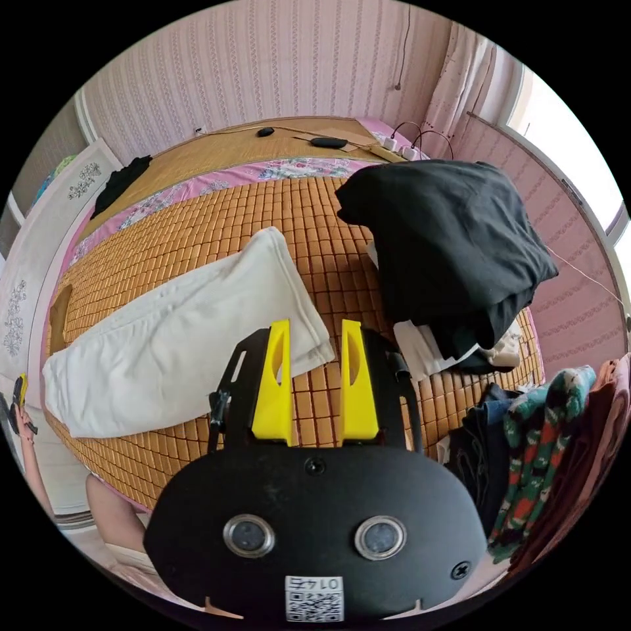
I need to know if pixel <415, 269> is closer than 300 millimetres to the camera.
yes
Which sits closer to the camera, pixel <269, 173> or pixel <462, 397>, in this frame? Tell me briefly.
The nearer one is pixel <462, 397>.
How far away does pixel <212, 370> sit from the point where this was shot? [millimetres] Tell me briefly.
About 238 millimetres from the camera.
